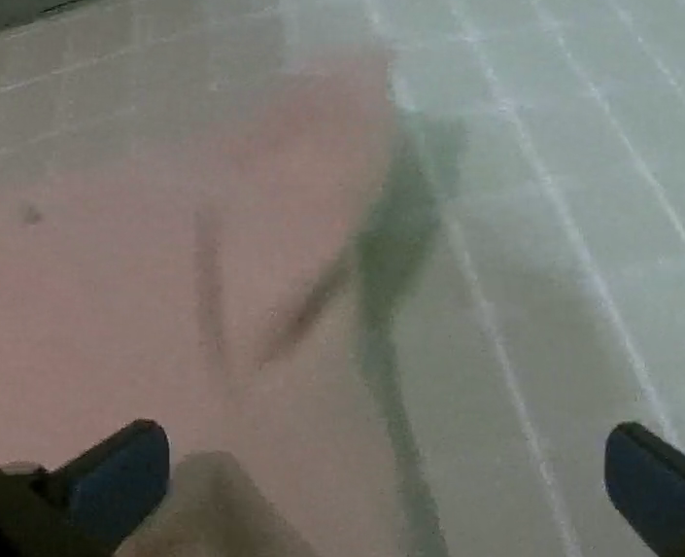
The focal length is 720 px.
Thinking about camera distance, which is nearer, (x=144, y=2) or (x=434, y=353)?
(x=434, y=353)

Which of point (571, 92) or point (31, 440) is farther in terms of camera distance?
point (571, 92)

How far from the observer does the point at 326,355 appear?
20.9cm

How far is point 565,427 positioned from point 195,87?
205mm

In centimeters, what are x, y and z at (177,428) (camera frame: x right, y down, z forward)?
(-4.7, 4.3, 20.0)

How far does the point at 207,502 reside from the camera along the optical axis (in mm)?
184

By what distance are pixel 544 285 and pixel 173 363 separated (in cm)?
11.6

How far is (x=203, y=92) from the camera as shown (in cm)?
29.5

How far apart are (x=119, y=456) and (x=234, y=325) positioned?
111mm

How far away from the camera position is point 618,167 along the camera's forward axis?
9.59 inches

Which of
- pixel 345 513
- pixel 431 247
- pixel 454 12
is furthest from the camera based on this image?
pixel 454 12

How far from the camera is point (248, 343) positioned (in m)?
0.214

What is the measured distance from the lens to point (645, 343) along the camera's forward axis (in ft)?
0.659

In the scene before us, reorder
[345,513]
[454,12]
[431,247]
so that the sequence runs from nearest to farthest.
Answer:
1. [345,513]
2. [431,247]
3. [454,12]

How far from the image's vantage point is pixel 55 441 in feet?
0.653

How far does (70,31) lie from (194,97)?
108 millimetres

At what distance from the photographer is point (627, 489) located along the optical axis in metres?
0.110

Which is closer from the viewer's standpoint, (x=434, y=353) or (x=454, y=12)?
(x=434, y=353)

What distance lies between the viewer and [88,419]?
204 mm

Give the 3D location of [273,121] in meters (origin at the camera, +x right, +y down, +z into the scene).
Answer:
(-0.027, -0.061, 0.275)

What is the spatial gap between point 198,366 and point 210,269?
3.7 centimetres

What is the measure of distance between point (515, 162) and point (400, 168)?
41 mm

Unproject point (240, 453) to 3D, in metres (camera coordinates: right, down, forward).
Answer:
(-0.028, 0.048, 0.192)
